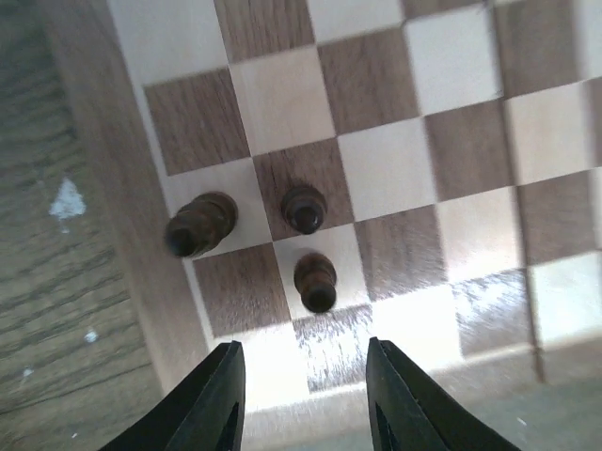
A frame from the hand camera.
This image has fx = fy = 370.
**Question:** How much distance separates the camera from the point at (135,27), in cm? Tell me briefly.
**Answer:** From the lens, the point at (135,27) is about 11.9 centimeters away.

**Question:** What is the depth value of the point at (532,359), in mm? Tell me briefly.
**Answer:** The point at (532,359) has a depth from the camera of 142 millimeters.

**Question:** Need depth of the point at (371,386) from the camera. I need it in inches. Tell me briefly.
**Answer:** The z-distance from the camera to the point at (371,386) is 3.7 inches.

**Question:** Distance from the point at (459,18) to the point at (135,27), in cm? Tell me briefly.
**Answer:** The 3D distance between the point at (135,27) and the point at (459,18) comes to 10.7 centimeters.

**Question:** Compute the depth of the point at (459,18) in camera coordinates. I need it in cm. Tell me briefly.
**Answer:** Looking through the camera, the point at (459,18) is about 12.1 centimeters away.

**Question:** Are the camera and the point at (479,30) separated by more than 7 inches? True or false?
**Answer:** False.

